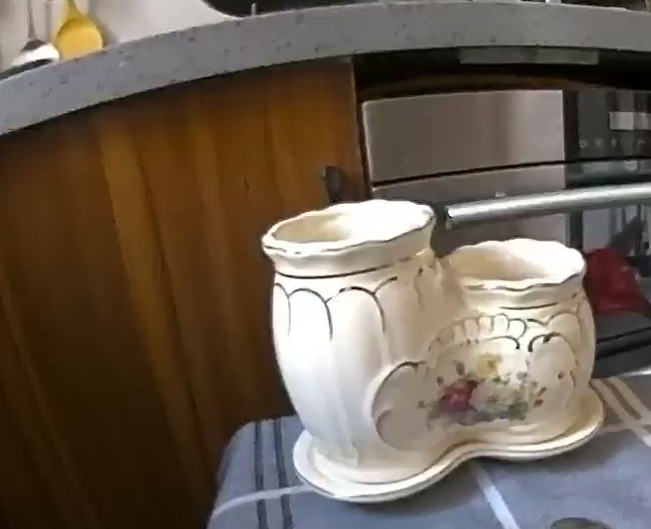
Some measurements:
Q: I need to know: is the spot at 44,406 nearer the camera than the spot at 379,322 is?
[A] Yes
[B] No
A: [B] No
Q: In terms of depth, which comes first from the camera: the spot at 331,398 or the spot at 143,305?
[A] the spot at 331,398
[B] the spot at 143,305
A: [A] the spot at 331,398
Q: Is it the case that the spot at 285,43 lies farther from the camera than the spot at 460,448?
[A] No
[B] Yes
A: [B] Yes
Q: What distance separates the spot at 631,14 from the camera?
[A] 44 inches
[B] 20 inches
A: [B] 20 inches
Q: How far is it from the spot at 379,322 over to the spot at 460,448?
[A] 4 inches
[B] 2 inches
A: [A] 4 inches
